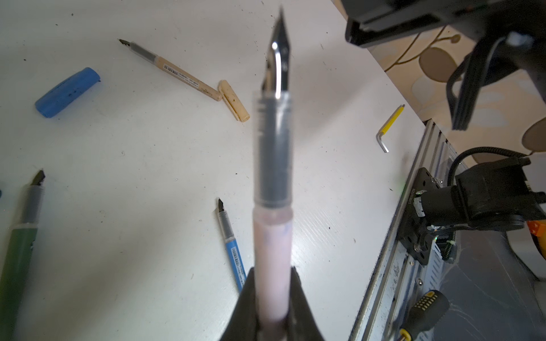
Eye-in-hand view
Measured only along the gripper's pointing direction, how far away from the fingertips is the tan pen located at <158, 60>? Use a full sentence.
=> The forward offset of the tan pen located at <158, 60> from the gripper's fingertips along the approach axis is 0.196m.
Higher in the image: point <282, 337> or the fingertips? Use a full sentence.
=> The fingertips are higher in the image.
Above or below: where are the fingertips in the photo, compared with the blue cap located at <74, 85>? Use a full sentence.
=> The fingertips appear below the blue cap located at <74, 85> in the photo.
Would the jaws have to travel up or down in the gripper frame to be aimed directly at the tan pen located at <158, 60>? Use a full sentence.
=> In the gripper's own frame, pointing straight at the tan pen located at <158, 60> requires the gripper to move up.
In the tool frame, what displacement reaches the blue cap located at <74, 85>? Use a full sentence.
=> In the tool frame, the offset from the fingertips to the blue cap located at <74, 85> is 0.184m to the left, 0.074m up and 0.134m forward.
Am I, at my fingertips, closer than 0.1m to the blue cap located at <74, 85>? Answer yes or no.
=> No
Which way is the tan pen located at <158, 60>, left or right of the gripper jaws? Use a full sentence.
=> Compared with the jaws, the tan pen located at <158, 60> is off to the left.
